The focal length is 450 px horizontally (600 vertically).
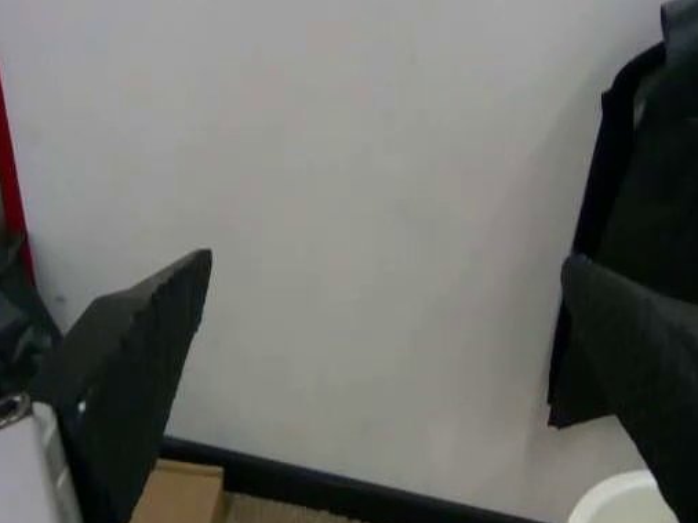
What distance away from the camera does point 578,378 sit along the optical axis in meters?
0.46

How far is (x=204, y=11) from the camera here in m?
0.44

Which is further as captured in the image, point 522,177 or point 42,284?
point 42,284

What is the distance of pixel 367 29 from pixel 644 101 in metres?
0.24

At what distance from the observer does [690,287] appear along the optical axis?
0.43 metres

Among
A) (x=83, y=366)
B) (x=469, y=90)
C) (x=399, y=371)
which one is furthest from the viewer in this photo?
(x=399, y=371)

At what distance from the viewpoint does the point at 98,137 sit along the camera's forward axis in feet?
1.62

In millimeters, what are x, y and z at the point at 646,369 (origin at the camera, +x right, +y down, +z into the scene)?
(62, 17, 93)

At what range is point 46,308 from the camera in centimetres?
53.5

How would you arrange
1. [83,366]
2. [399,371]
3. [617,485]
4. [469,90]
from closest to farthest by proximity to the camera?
[83,366] < [617,485] < [469,90] < [399,371]

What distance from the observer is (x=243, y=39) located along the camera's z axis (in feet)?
1.46

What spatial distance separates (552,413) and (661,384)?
17.37 inches

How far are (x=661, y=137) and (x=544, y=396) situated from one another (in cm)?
25.1

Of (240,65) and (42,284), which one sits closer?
(240,65)

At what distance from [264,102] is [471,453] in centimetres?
40.1

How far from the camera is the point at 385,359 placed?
537 mm

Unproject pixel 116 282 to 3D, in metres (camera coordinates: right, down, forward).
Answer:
(-0.286, 0.020, 0.553)

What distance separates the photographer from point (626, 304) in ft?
0.33

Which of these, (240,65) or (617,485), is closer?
(617,485)

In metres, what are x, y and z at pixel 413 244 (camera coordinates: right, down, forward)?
(0.071, -0.013, 0.487)

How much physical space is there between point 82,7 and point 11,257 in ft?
0.75

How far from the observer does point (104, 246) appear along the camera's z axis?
1.767 ft

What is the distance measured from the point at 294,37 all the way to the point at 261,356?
286mm
